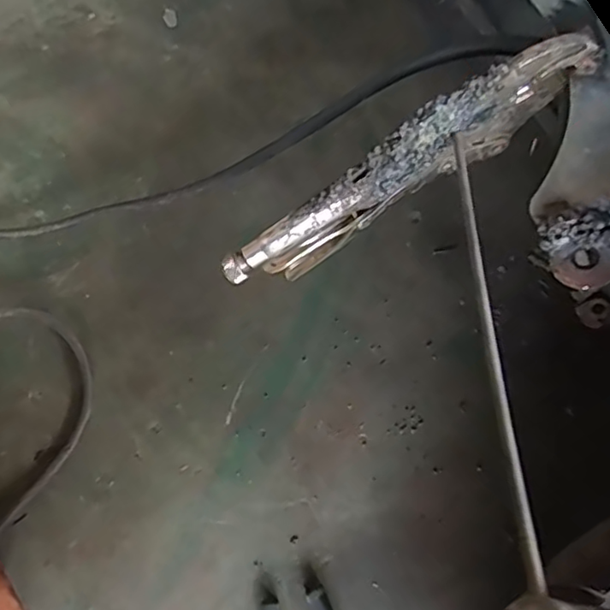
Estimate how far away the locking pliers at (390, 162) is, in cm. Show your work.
Opposite edges: (223, 276), (597, 45)
Physical size parallel to the image plane: about 24.5 cm
Size in pixels = sqrt((597 - 223)^2 + (276 - 45)^2) = 440 px
Focal length: about 600 px
Depth = focal length * physical size / size in pixels = 600 * 24.5 / 440 = 33.4 cm
